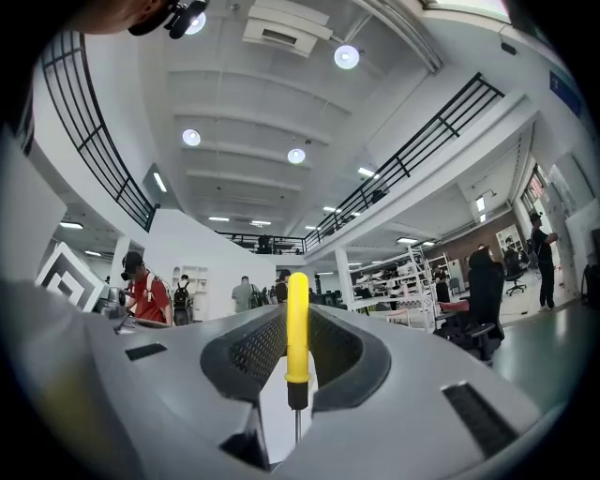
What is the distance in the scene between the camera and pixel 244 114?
10.659ft

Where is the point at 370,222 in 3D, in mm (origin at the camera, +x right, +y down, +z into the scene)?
(1655, -327, 3079)

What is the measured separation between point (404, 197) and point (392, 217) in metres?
0.488

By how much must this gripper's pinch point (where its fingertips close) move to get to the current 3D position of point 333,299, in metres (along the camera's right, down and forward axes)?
(0.344, 0.578, 1.221)

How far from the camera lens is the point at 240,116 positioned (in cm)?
327.0

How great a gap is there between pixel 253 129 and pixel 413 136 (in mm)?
4412

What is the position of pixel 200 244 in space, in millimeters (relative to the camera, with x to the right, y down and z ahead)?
(-2790, 212, 3488)

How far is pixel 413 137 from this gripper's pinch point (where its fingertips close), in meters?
3.830

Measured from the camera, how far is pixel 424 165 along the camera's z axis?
203.1 cm

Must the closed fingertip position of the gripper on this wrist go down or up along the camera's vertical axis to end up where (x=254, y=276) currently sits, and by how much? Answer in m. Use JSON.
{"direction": "down", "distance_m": 1.078}

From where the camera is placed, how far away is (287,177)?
5633 millimetres

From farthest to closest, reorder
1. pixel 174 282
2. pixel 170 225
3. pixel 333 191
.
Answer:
pixel 333 191
pixel 170 225
pixel 174 282

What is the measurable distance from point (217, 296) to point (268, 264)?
1706 mm

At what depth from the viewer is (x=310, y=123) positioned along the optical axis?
149.09 inches

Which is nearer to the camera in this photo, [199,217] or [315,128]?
[315,128]

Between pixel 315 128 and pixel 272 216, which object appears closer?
pixel 315 128

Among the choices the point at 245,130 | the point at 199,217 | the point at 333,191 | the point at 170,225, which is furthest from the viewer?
the point at 199,217

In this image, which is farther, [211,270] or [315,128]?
[315,128]

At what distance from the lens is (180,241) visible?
10.640 ft

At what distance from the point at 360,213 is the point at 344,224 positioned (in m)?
0.693

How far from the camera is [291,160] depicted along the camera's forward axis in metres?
3.959

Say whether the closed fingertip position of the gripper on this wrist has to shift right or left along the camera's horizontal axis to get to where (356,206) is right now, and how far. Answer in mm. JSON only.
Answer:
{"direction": "right", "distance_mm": 1620}

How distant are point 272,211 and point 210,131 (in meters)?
4.514

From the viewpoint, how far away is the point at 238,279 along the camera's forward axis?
364.0 centimetres

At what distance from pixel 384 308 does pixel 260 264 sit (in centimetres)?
372.3

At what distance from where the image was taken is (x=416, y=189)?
82.12 inches

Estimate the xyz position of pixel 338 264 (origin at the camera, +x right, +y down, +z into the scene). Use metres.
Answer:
(1.150, 0.827, 4.019)
